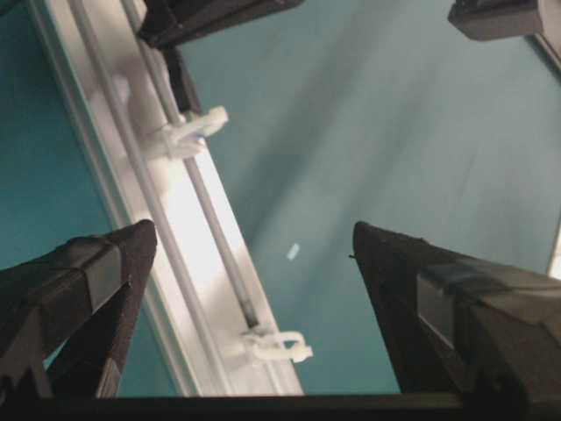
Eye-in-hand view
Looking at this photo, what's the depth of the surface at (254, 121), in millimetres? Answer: About 381 mm from the camera.
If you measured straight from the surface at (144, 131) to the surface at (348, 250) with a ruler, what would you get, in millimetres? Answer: Estimated: 177 mm.
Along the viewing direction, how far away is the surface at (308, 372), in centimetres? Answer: 36.1 cm from the camera.
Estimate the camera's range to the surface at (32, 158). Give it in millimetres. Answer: I'd estimate 292 mm.
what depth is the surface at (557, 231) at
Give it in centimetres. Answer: Looks like 57.1 cm.
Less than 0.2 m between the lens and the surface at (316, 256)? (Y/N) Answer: N.
